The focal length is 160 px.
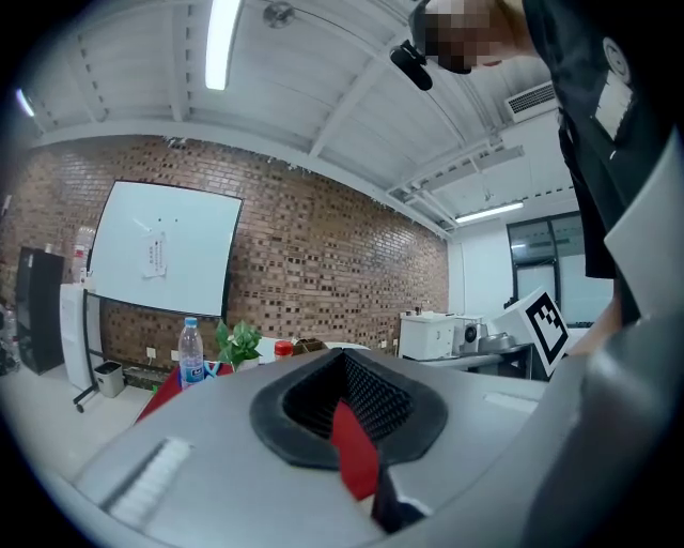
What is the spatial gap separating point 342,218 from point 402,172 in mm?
1296

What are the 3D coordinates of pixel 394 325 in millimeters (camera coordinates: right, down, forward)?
(801, 805, 2278)

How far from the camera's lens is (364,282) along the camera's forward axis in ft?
6.660

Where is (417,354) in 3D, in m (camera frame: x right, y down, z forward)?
(1.090, 1.187, 2.041)

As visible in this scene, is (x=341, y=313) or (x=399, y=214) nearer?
(x=341, y=313)

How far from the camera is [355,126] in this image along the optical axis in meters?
1.486

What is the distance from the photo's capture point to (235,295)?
1.274 metres

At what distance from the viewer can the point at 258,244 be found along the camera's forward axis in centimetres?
141.4

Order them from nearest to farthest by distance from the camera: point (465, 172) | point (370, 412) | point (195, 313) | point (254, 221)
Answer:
1. point (370, 412)
2. point (195, 313)
3. point (254, 221)
4. point (465, 172)

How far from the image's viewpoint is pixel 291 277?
1554 mm

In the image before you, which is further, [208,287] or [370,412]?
[208,287]

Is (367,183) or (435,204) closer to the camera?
(367,183)

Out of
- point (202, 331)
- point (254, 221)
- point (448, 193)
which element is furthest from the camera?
point (448, 193)

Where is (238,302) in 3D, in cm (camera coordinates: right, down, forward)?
(-91.0, 26.9, 128.3)

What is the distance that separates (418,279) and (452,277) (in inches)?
53.56

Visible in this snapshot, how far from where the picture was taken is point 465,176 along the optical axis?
176.5 centimetres

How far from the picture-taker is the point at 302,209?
5.505ft

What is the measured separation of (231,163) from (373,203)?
1.881 m

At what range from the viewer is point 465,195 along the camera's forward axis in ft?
7.872

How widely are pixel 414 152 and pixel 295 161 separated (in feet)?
5.060

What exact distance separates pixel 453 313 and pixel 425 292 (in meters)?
1.168

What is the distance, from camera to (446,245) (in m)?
3.420

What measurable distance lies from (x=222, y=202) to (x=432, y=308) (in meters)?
3.504
